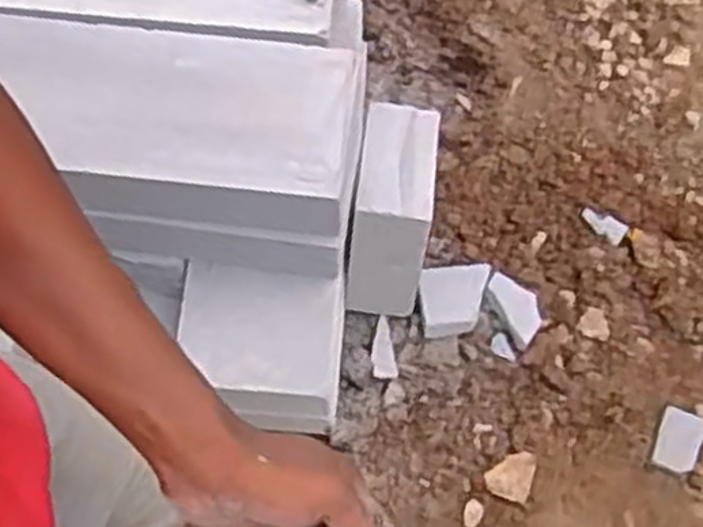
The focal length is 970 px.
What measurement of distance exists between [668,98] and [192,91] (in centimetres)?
93.0

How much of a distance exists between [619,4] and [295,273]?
0.862 meters

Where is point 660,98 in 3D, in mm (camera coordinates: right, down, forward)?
(532, -284, 1675)

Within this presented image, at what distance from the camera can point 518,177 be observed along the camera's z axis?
1.567 m

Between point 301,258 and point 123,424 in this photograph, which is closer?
point 123,424

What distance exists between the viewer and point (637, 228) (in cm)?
159.8

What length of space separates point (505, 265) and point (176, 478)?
996mm

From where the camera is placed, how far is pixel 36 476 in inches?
24.89

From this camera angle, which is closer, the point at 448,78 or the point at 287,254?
the point at 287,254

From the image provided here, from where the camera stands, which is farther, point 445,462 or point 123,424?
point 445,462

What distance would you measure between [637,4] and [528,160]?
0.386m

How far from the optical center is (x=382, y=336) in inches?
55.00

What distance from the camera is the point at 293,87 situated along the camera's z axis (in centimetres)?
110.1

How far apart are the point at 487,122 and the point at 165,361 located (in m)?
1.164

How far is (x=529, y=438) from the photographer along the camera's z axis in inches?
56.39

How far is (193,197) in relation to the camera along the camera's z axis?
1081 millimetres

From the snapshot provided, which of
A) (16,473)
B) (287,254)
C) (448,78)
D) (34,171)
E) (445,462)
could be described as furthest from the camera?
(448,78)

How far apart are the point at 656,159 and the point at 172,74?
0.902 meters

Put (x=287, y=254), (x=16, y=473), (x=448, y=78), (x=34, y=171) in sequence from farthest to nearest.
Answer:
(x=448, y=78)
(x=287, y=254)
(x=16, y=473)
(x=34, y=171)

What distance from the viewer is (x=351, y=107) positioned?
1.113 metres

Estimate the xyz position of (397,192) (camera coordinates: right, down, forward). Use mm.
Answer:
(59, -90, 1234)

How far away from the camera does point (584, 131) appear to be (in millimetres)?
1621

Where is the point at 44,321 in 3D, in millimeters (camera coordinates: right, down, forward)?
(-154, 29, 484)
